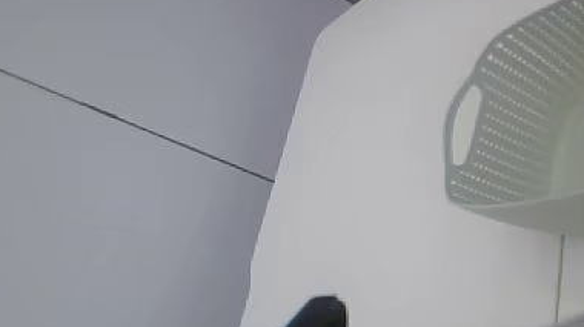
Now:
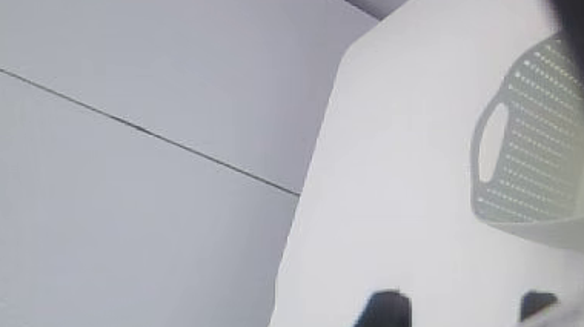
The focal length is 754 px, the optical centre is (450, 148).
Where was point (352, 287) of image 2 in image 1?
[327, 273]
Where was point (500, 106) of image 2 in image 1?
[473, 89]
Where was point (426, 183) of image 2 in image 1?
[401, 168]
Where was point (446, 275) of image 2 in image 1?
[421, 259]
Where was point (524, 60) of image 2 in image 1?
[498, 43]
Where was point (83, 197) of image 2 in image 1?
[52, 184]
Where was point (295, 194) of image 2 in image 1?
[270, 180]
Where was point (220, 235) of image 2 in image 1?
[193, 223]
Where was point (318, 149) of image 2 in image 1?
[293, 135]
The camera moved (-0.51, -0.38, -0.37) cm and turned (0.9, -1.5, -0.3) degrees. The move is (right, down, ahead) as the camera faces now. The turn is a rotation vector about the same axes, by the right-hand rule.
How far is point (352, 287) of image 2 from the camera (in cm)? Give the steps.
Same point in image 1: (327, 273)
Lens distortion: small
With the camera's turn undone = (327, 273) rotated by (-0.9, 1.5, 0.3) degrees = (346, 284)
Shift in x = 346 - 352 = -6 px, too small to triangulate
Estimated depth ≈ 83.6 cm
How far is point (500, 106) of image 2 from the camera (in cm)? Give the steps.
Same point in image 1: (473, 89)
Lens distortion: small
With the camera's turn undone = (473, 89) rotated by (-0.9, 1.5, 0.3) degrees = (493, 101)
Shift in x = 493 - 500 = -7 px, too small to triangulate
Estimated depth ≈ 60.5 cm
